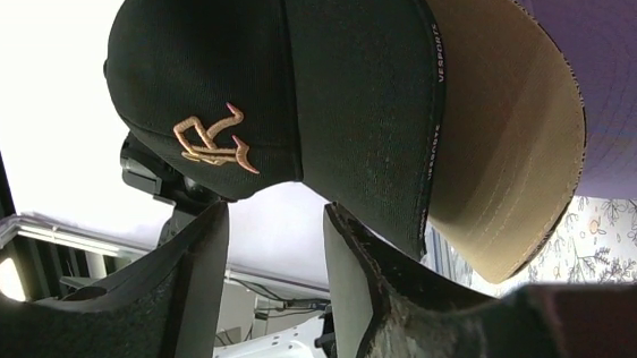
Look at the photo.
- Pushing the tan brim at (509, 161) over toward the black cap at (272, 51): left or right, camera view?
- Left.
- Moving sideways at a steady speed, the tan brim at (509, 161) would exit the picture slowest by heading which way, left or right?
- Left.
